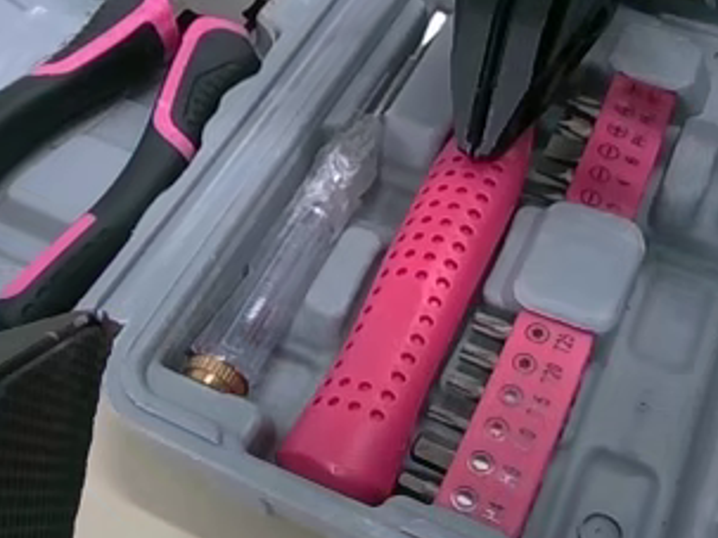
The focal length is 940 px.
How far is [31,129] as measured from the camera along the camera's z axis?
0.740ft

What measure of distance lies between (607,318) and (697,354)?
2.3 cm

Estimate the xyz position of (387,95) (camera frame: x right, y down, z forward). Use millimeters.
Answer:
(7, -43, 234)

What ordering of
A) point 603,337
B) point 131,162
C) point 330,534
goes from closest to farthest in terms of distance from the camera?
point 330,534 < point 603,337 < point 131,162

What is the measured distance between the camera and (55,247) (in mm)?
198

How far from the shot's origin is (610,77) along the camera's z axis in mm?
234

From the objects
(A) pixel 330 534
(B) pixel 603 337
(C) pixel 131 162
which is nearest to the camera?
(A) pixel 330 534

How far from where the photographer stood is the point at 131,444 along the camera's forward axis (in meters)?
0.191

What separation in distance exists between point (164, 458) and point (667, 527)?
98mm

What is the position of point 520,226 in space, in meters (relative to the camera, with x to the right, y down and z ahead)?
(0.035, -0.009, 0.206)

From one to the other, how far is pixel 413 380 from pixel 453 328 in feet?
0.057

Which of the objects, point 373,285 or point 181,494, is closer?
point 181,494

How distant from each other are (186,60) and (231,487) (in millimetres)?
113

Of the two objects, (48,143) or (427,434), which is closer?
(427,434)

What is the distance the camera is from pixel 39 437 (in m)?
0.081

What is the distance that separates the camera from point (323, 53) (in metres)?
0.235

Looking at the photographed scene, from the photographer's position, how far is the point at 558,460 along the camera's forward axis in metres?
0.179

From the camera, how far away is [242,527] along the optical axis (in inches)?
7.03

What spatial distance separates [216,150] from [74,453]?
133mm

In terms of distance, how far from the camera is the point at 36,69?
0.229m

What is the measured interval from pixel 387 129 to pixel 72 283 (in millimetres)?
82

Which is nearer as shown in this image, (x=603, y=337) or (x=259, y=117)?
(x=603, y=337)

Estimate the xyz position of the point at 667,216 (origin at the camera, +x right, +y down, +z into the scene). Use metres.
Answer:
(0.070, -0.012, 0.211)
